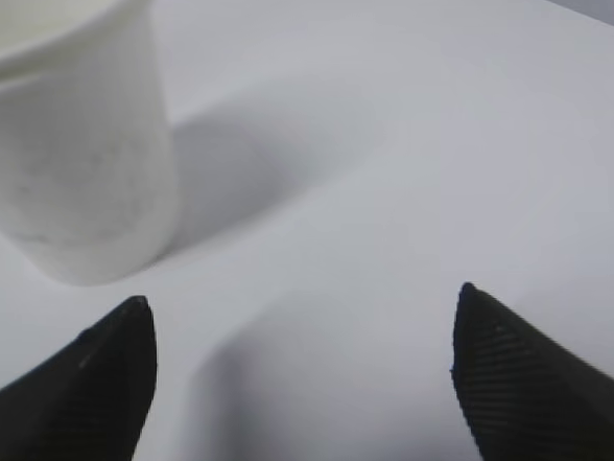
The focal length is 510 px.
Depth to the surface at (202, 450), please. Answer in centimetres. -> Estimated at 13.9 centimetres.
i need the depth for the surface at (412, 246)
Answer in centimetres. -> Its depth is about 17.9 centimetres.
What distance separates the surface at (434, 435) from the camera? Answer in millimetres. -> Roughly 137 millimetres.
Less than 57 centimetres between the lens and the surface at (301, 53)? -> Yep.
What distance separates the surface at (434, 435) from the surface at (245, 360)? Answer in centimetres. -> approx 5.7 centimetres
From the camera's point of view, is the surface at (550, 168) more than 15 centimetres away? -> Yep.
